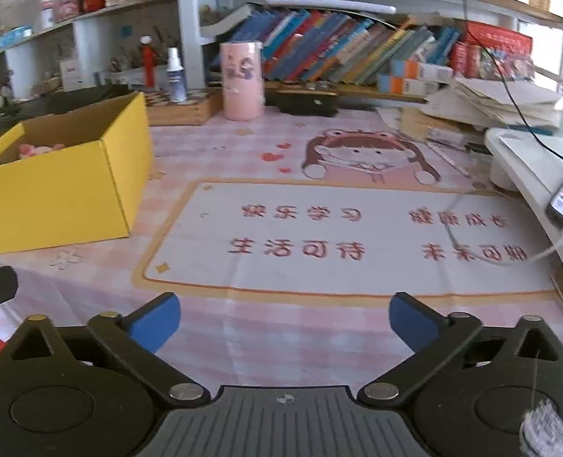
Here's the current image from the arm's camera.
> Work out whether point (x=244, y=313) or point (x=323, y=149) is the more distant one.
Farther: point (x=323, y=149)
> Work out whether point (x=438, y=179) or point (x=306, y=41) is the more distant one.
Farther: point (x=306, y=41)
> Work out whether point (x=393, y=133) or point (x=439, y=232) is the more distant one.
Farther: point (x=393, y=133)
> What depth does the camera see point (x=348, y=340) at?
Depth: 253 mm.
> Say how far point (x=244, y=313) is from point (x=439, y=232).
Close to 228 mm.
